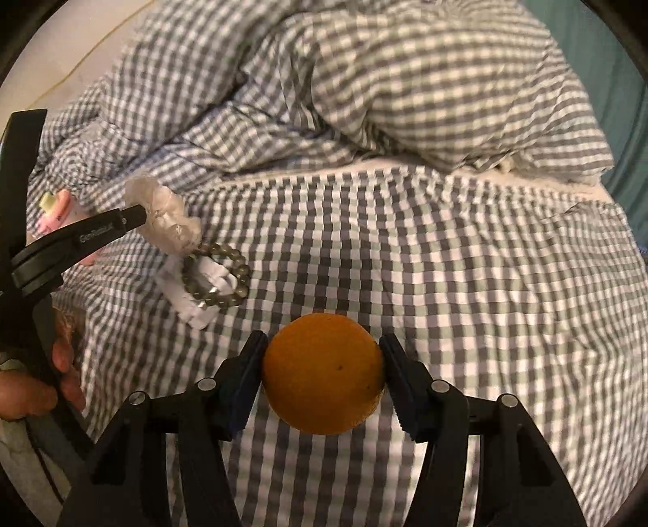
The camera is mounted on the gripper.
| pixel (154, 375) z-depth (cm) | 19.0 |
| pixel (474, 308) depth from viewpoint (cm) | 17.6 |
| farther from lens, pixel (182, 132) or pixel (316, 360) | pixel (182, 132) |
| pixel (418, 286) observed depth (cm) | 20.1 |
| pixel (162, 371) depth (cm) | 19.2 |
